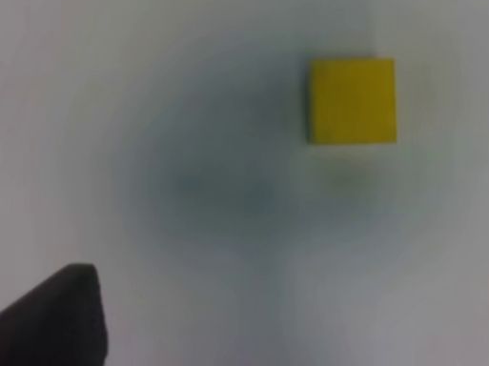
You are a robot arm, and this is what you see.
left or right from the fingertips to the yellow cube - right
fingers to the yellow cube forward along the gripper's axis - 16cm
